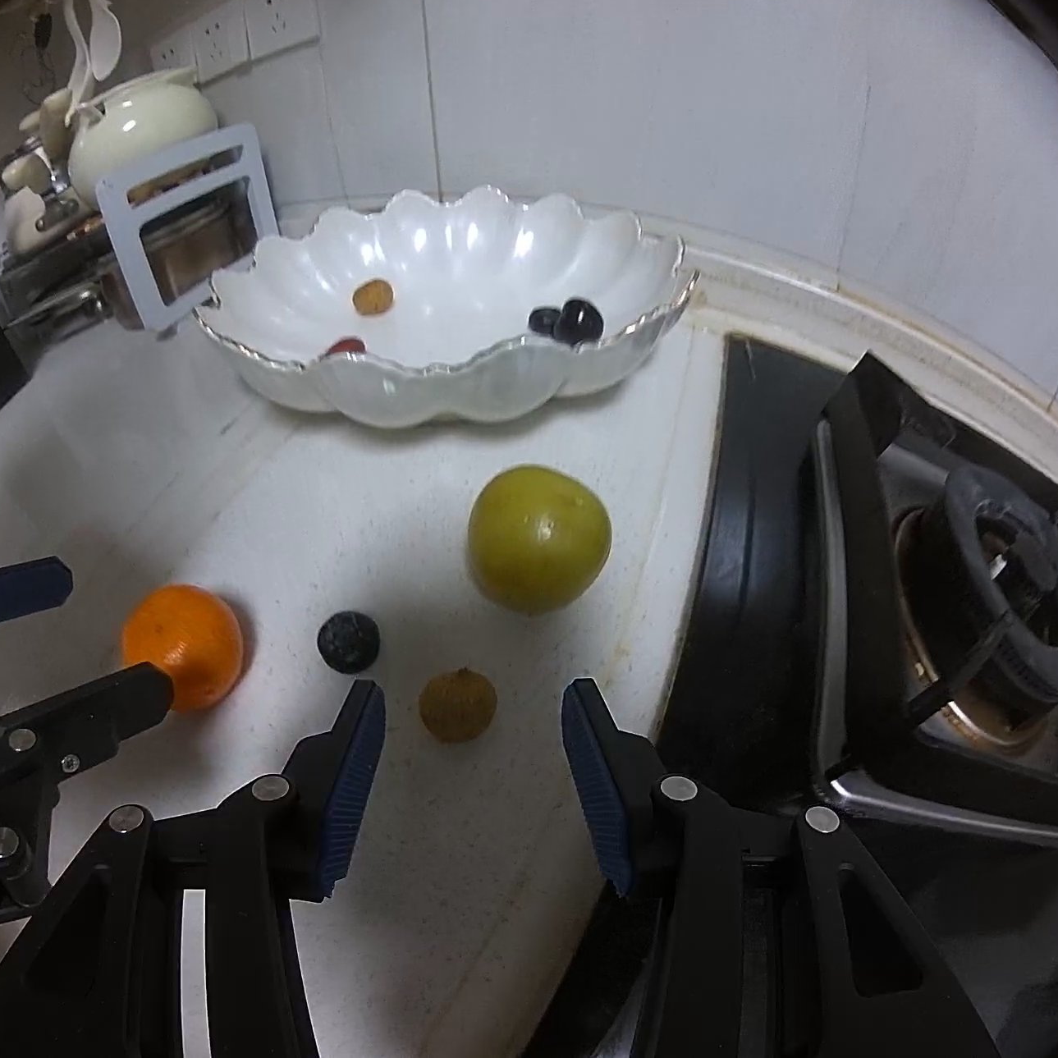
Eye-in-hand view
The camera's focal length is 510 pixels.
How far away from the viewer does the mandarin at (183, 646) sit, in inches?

5.6

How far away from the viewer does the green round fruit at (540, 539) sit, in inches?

5.9

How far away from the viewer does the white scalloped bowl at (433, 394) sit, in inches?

7.4

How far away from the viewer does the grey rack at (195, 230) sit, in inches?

13.5

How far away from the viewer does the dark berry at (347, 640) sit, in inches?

6.4

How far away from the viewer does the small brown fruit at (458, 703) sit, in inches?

5.6

